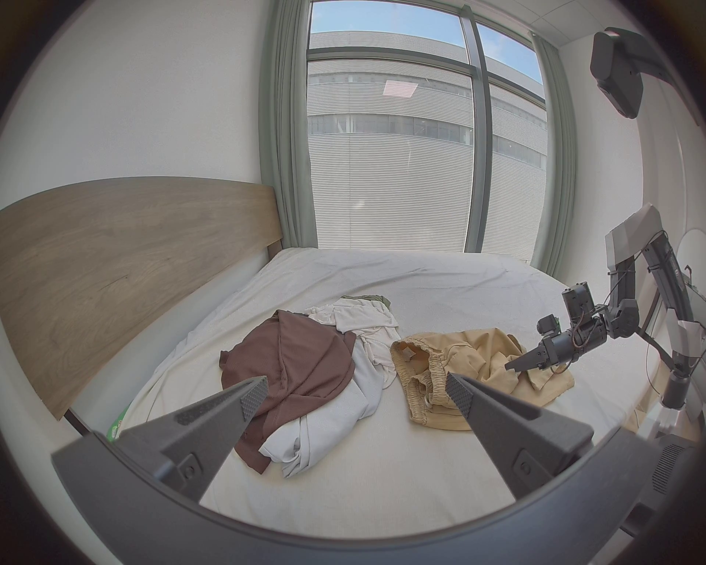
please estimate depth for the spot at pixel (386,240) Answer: 1.529 metres
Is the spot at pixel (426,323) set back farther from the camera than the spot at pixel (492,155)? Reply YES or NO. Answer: NO
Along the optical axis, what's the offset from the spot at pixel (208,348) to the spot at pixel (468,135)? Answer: 0.746 metres
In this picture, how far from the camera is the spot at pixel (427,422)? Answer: 0.279 metres
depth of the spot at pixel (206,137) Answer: 0.568 metres
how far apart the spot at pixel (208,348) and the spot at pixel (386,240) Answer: 1.396 metres
